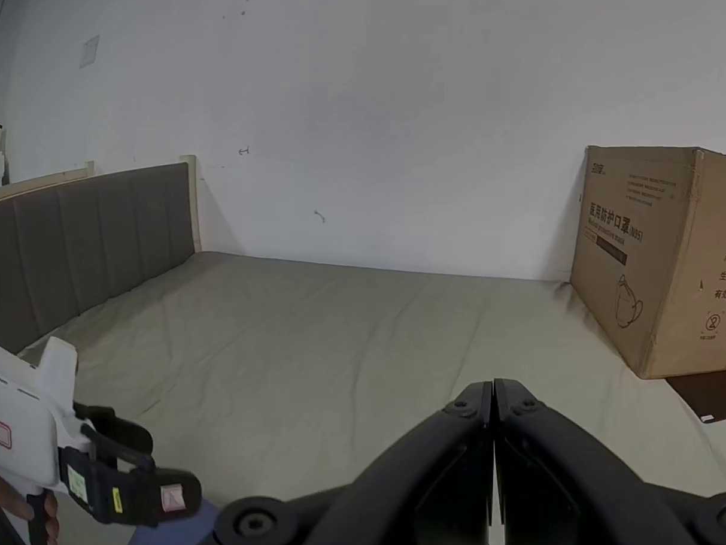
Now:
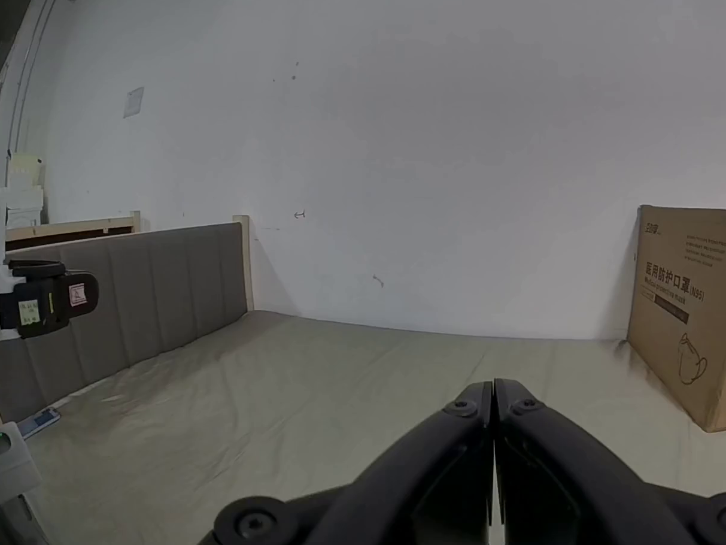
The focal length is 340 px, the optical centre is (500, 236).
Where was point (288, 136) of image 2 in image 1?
[234, 73]
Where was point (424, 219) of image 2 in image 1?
[365, 152]
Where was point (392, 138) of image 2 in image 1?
[337, 70]
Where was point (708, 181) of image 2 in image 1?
[661, 128]
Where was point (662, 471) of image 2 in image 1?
[588, 414]
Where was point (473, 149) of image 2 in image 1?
[417, 82]
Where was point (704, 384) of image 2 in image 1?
[640, 328]
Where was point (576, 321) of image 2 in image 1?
[518, 261]
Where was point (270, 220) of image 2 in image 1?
[216, 159]
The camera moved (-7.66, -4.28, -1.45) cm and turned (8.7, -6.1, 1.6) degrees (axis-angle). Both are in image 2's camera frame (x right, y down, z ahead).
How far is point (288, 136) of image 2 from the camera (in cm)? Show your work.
Match in image 1: (234, 73)
Lens distortion: too large to triangulate
Depth by eye ≈ 109.3 cm
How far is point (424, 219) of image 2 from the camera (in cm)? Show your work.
Match in image 1: (365, 152)
Lens distortion: too large to triangulate
Depth by eye ≈ 112.9 cm
